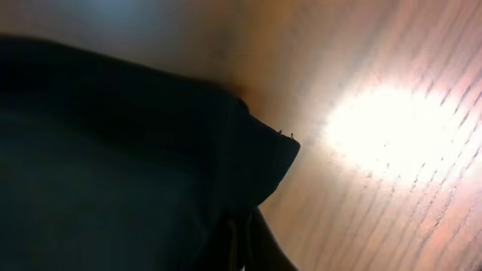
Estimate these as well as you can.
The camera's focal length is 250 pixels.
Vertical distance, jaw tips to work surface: 31 millimetres
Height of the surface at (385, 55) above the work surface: 0 millimetres
